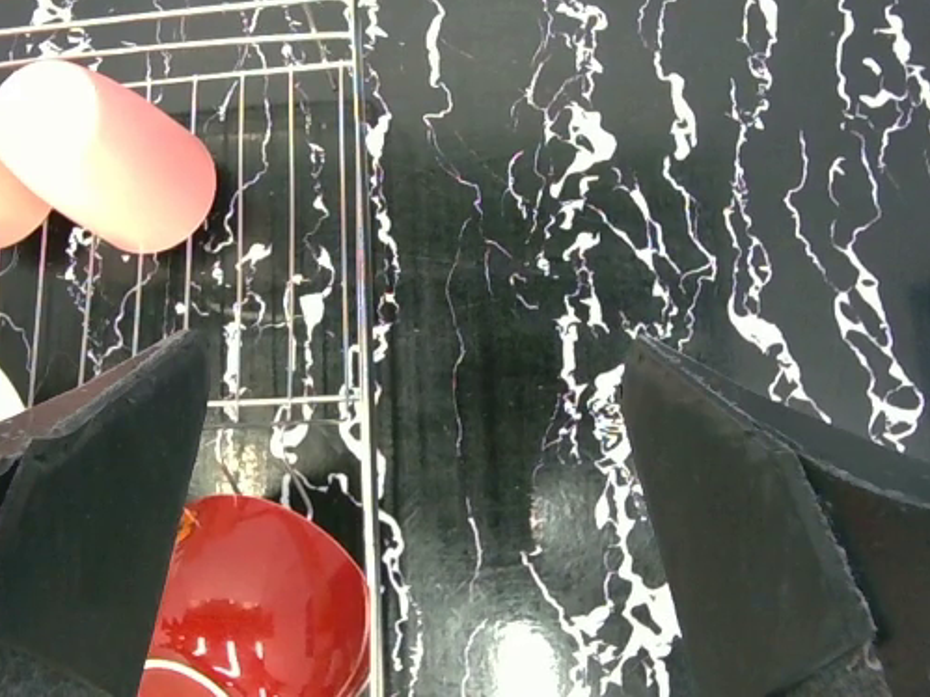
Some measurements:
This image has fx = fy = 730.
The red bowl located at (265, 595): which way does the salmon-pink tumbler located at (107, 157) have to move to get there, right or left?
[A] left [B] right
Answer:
[B]
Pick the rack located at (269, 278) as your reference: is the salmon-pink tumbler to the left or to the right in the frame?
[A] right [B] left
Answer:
[B]
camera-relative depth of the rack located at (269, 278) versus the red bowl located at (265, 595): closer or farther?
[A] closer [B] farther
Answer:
[B]
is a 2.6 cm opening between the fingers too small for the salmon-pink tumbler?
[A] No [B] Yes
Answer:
[B]
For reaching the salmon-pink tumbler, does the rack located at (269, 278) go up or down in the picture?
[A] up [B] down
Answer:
[A]
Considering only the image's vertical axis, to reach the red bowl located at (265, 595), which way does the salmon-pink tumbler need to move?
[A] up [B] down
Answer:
[B]
